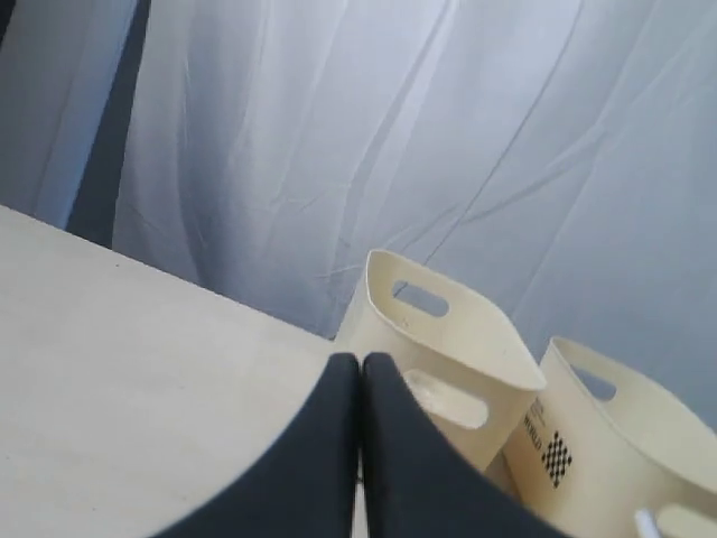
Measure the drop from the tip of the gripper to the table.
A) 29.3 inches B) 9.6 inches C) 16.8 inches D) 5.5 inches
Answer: B) 9.6 inches
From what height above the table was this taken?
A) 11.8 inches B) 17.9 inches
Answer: A) 11.8 inches
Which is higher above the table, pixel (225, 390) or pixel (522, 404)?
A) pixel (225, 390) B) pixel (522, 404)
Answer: B) pixel (522, 404)
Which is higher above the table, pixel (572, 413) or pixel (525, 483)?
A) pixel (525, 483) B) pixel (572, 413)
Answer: B) pixel (572, 413)
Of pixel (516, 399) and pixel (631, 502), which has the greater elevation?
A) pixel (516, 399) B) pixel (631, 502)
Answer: A) pixel (516, 399)
